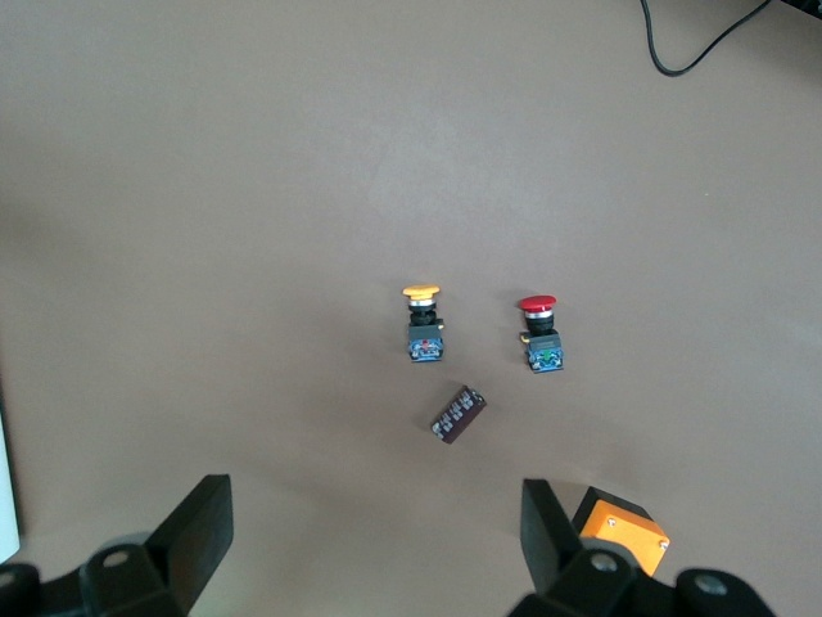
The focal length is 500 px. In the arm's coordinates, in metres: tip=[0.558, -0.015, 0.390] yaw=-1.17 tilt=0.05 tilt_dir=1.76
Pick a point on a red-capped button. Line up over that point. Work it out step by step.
Red-capped button: pixel (537, 302)
Going straight down, the gripper lands at: (416, 330)
Offset right in the image ≈ 0.128 m
Offset up in the image ≈ 0.027 m
Image right, in the arm's axes = (cos(yaw), sin(yaw)) = (cos(-1.17), sin(-1.17)) = (0.390, -0.921)
Image up, in the arm's axes = (-sin(yaw), cos(yaw)) = (0.921, 0.390)
Move = offset right × image right + offset up × image up = 0.128 × (0.390, -0.921) + 0.027 × (0.921, 0.390) = (0.075, -0.107) m
Target = tip + move = (0.558, -0.015) + (0.075, -0.107) = (0.633, -0.122) m
Length of the move = √(0.075² + (-0.107)²) = 0.131 m
Lined up before moving (within 0.02 m)? 0.131 ≥ 0.02, so no
